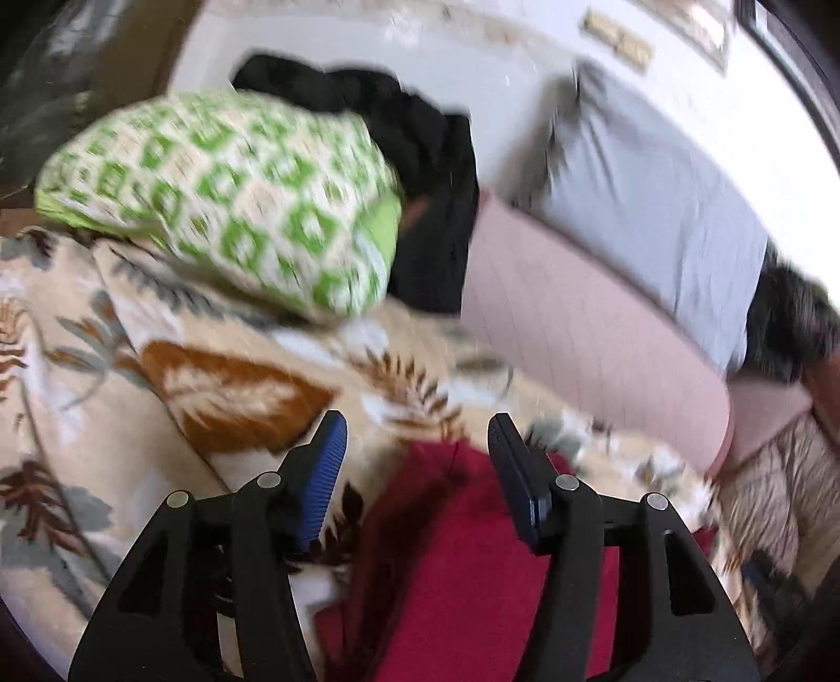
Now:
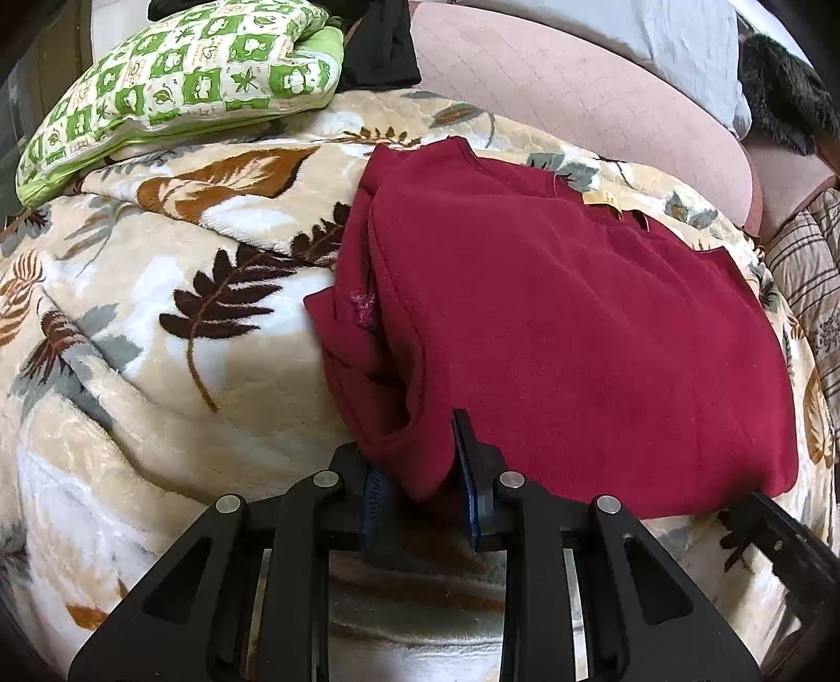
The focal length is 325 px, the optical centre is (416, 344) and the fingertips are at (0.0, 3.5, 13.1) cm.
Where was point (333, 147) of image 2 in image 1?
[354, 392]
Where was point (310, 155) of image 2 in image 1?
[329, 401]
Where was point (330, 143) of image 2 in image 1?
[350, 371]
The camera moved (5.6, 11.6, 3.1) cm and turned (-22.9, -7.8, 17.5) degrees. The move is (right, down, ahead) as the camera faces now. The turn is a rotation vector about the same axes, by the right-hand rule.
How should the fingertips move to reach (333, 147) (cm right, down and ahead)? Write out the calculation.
In image 1: (354, 392)
Lens distortion: too large to triangulate
Depth by eye ≈ 24.1 cm
Right of the camera ≈ -7.3 cm
Down from the camera ≈ -17.4 cm
From the fingertips = (right, down, depth) − fingertips = (-7.3, -17.4, 24.1) − (0.0, 3.5, 13.1) = (-7.3, -20.9, 11.0) cm
Between the fingers? no
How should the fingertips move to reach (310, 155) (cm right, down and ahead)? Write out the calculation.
In image 1: (329, 401)
Lens distortion: too large to triangulate
Depth by eye ≈ 22.9 cm
Right of the camera ≈ -8.9 cm
Down from the camera ≈ -15.9 cm
From the fingertips = (right, down, depth) − fingertips = (-8.9, -15.9, 22.9) − (0.0, 3.5, 13.1) = (-8.9, -19.4, 9.8) cm
Between the fingers? no
